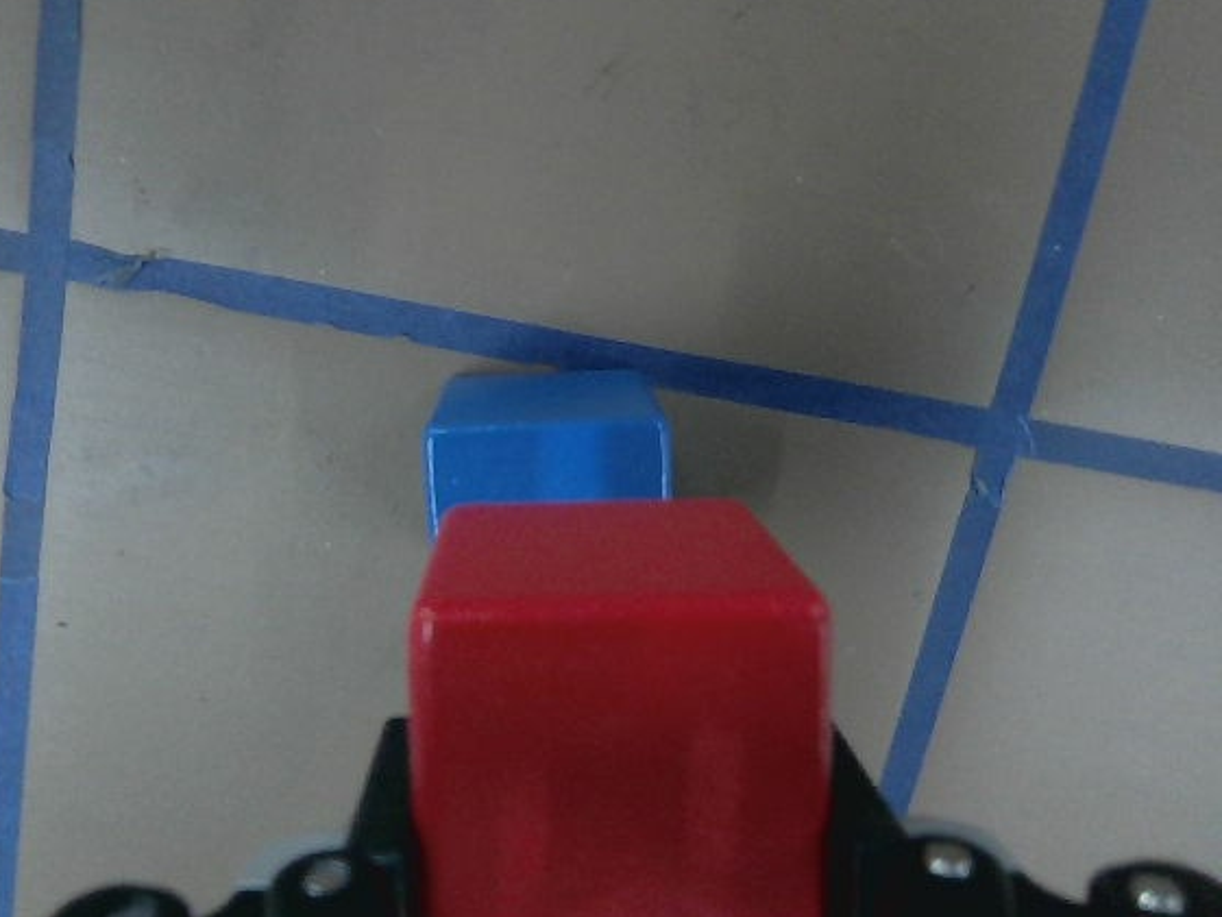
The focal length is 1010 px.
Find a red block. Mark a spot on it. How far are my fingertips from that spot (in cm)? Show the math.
Where the fingertips would meet: pixel (603, 767), depth: about 16.0 cm
Red block: pixel (619, 663), depth: about 11.9 cm
Ahead = object depth - fingertip depth = 11.9 - 16.0 = -4.1 cm
Right of the fingertips: about -0.1 cm
Down from the fingertips: about -2.7 cm
Straight-line distance = sqrt(ahead^2 + right^2 + down^2) = sqrt((-4.1)^2 + (-0.1)^2 + (-2.7)^2) = 4.9 cm
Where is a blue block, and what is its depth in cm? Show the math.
Position in the image: (508, 436)
Opposite edges: (426, 460), (665, 419)
Size in pixels = sqrt((665 - 426)^2 + (460 - 419)^2) = 242 px
Real size: about 4.8 cm
Distance from the camera = focal length * real size / size in pixels = 1010 * 4.8 / 242 = 20.0 cm
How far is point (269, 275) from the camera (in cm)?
24.2
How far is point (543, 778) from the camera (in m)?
0.121
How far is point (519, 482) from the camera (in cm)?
20.1
